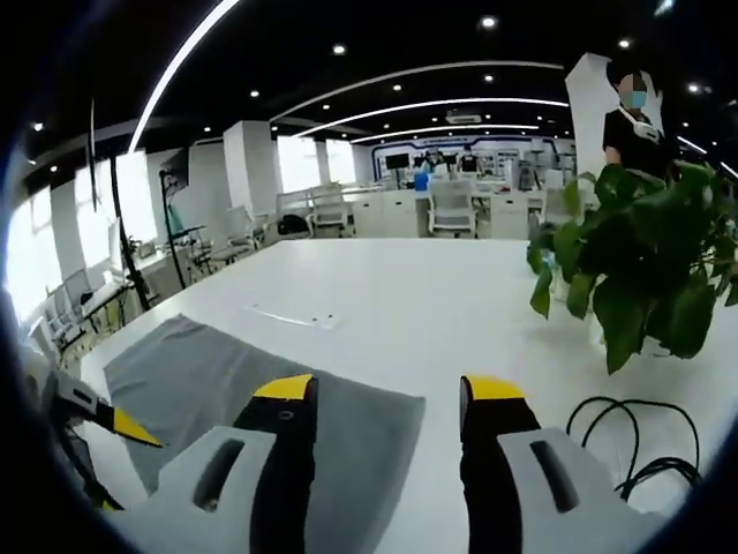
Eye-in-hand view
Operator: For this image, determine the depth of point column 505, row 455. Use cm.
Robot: 5.0 centimeters
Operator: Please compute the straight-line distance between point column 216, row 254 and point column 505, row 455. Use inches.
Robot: 138.0 inches
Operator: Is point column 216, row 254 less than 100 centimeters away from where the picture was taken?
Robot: no
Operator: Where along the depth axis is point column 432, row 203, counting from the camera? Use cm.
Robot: 260.4 centimeters
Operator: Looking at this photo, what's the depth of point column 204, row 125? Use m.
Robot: 3.164 meters
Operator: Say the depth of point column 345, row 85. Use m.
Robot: 3.379 meters
